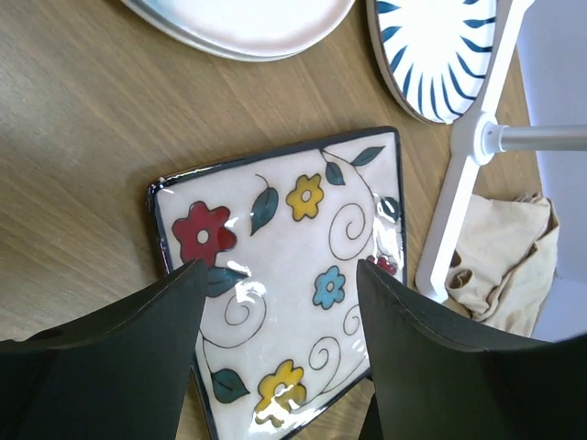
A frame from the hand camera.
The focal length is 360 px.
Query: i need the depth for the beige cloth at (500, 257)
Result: about 47.4 cm
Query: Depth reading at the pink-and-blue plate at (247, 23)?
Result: about 19.1 cm
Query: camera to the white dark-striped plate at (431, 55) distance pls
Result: about 32.7 cm
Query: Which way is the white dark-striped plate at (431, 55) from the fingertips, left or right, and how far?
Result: 13.1 cm right
